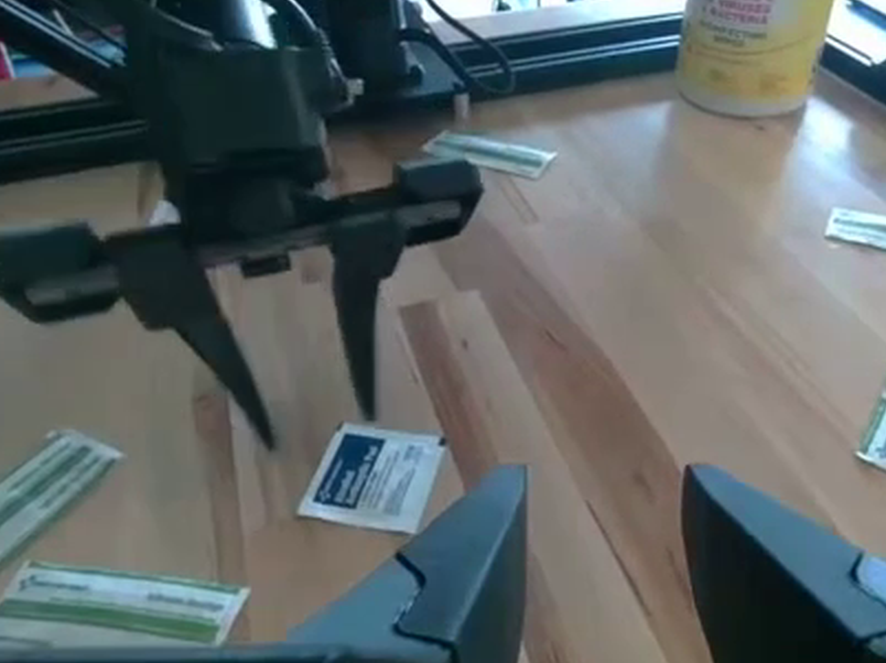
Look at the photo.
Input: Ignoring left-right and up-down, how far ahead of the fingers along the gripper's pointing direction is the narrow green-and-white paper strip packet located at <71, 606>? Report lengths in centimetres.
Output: 11.4 cm.
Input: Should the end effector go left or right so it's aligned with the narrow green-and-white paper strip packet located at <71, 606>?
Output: Left.
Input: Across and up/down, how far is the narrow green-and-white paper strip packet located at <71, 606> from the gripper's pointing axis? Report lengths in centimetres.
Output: Left 18.4 cm, down 11.5 cm.
